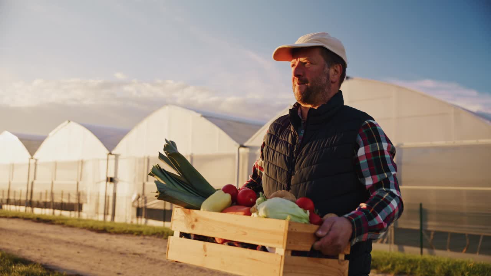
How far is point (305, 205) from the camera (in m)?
1.997
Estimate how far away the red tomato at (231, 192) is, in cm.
247.5
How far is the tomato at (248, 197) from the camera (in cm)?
243.0
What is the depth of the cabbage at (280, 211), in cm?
188.7
